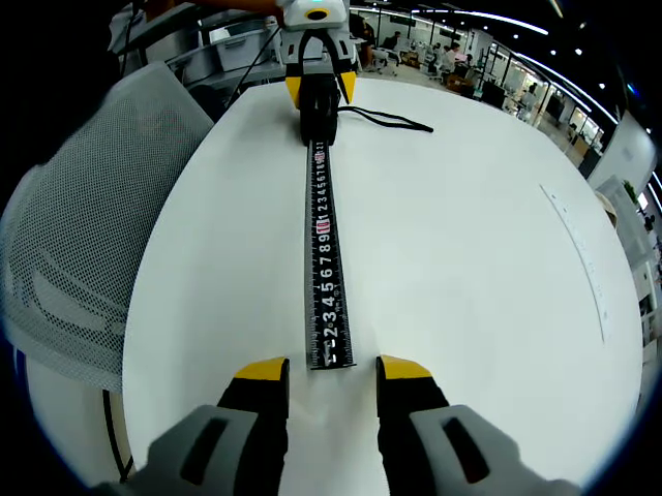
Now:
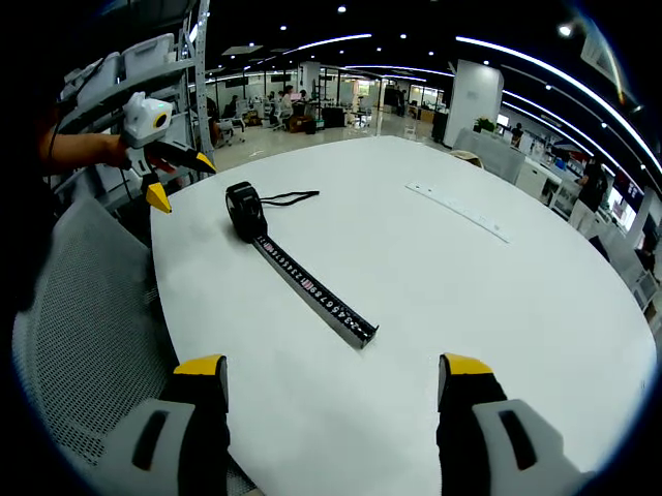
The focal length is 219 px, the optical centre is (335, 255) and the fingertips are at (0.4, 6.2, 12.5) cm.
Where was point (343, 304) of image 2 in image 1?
[344, 286]
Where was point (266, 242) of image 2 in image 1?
[322, 150]
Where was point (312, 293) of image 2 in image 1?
[318, 243]
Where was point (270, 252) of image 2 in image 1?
[316, 164]
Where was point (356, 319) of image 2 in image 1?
[340, 323]
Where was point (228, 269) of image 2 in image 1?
[263, 167]
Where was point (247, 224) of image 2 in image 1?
[309, 121]
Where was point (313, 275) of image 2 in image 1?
[338, 216]
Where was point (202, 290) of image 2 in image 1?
[219, 179]
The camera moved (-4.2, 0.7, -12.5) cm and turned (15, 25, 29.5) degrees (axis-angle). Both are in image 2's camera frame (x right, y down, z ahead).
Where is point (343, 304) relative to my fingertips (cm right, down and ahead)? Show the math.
Match in image 1: (344, 286)
Lens distortion: small
Corrected for the turn = (344, 286) rotated by (-15, -25, -29.5) degrees = (278, 367)
Disparity in x = 278 - 343 = -65 px
Pixels from centre = 278 - 335 = -57 px
Depth = (focal length * move right - pixels from centre * move ahead) / disparity = (219 * (-4.2) - (-57) * (-12.5)) / (-65) = (-919.8 - 712.5) / (-65) = -1632.3 / (-65) = 25.1 cm
Right of the camera = (x - centre x) * depth / focal length = (343 - 335) * 25.1 / 219 = 0.9 cm
Down from the camera = (y - centre y) * depth / focal length = (304 - 255) * 25.1 / 219 = 5.6 cm
From the fingertips = (right, down, depth) - fingertips = (0.9, 5.6, 25.1) - (0.4, 6.2, 12.5) = (0.5, -0.6, 12.6) cm
If I closed now, would that point be between the fingertips? no
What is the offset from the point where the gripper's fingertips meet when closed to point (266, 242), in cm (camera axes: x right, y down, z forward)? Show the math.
Match in image 1: (322, 150)
Lens distortion: small
Corrected for the turn = (322, 150) rotated by (-15, -25, -29.5) degrees = (183, 248)
Disparity in x = 183 - 266 = -83 px
Pixels from centre = 183 - 335 = -152 px
Depth = (focal length * move right - pixels from centre * move ahead) / disparity = (219 * (-4.2) - (-152) * (-12.5)) / (-83) = (-919.8 - 1900) / (-83) = -2819.8 / (-83) = 34.0 cm
Right of the camera: about -11.1 cm
Down from the camera: about -2.1 cm
From the fingertips = (right, down, depth) - fingertips = (-11.1, -2.1, 34.0) - (0.4, 6.2, 12.5) = (-11.5, -8.3, 21.5) cm
If I closed now, would that point be between the fingertips? no
